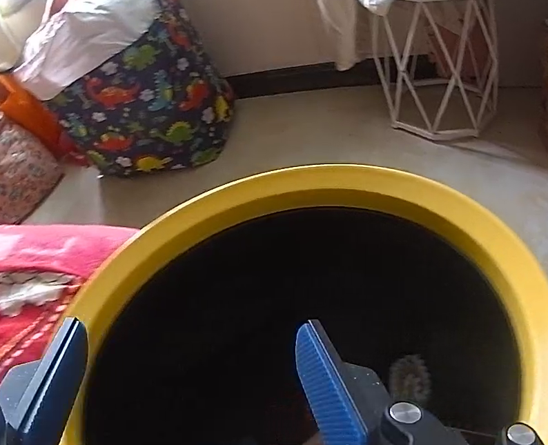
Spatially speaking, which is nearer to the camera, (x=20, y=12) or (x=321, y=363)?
(x=321, y=363)

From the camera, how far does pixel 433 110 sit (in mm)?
1125

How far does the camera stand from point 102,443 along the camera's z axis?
19.9 cm

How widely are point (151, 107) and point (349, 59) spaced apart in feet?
1.930

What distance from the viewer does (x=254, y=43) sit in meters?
1.328

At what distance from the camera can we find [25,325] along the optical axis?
0.834 ft

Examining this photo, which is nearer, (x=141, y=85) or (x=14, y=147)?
(x=141, y=85)

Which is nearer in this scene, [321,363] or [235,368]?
[321,363]

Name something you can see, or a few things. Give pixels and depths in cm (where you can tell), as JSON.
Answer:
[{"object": "dinosaur-print laundry basket", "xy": [154, 113], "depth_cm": 110.0}, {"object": "white wire stool", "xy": [436, 72]}, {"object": "yellow-rimmed black trash bin", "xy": [495, 228], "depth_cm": 20.6}]

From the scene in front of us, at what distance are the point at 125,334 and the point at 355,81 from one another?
4.208 feet

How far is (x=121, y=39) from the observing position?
0.946 metres

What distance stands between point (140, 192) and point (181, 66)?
0.413 m

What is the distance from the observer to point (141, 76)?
1.021 metres

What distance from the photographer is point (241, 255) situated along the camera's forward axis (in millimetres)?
288

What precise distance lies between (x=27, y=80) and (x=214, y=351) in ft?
3.359

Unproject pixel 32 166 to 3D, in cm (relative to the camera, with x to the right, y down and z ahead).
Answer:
(-86.5, -20.7, 134.5)

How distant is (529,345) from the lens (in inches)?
6.35

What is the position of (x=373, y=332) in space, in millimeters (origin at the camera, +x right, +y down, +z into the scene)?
(78, 83, 312)
